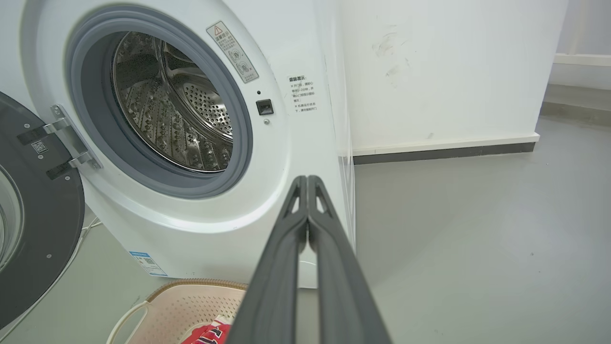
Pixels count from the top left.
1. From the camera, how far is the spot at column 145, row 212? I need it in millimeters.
526 mm
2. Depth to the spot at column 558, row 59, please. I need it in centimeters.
103.2 cm
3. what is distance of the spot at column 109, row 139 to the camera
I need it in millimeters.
454 mm
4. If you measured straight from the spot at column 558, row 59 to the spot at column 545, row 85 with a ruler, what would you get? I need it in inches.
21.4 in
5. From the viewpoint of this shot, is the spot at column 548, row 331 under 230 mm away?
no
